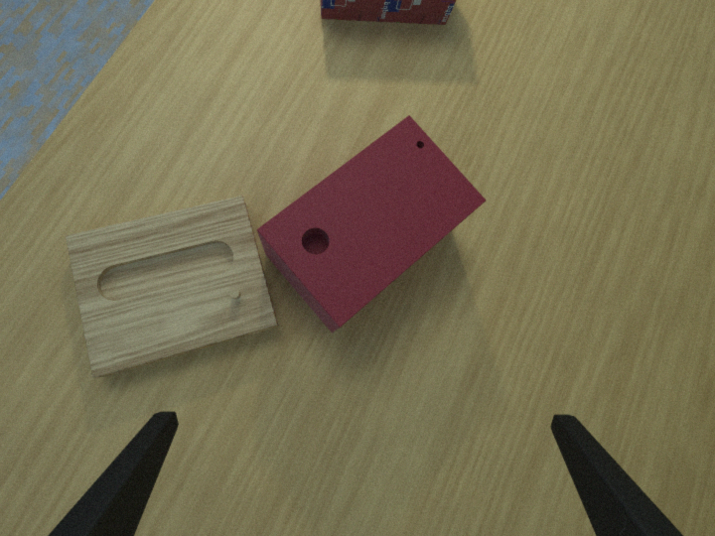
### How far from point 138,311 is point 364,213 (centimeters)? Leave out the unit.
19.0

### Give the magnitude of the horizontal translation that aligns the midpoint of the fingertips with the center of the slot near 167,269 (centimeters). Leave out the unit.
14.9

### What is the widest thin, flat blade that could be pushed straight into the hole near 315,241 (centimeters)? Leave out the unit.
1.9

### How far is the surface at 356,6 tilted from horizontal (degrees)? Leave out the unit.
90

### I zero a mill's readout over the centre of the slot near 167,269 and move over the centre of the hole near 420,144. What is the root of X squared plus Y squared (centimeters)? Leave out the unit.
21.5

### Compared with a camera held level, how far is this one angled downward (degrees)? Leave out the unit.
76

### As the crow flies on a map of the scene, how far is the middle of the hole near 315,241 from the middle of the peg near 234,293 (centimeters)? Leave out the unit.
6.9

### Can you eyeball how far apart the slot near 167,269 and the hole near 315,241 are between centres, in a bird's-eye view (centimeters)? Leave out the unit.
11.6

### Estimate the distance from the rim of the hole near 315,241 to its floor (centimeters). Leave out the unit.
1.5

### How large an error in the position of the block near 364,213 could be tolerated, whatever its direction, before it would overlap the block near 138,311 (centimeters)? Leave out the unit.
0.5

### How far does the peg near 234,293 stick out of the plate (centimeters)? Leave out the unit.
0.9

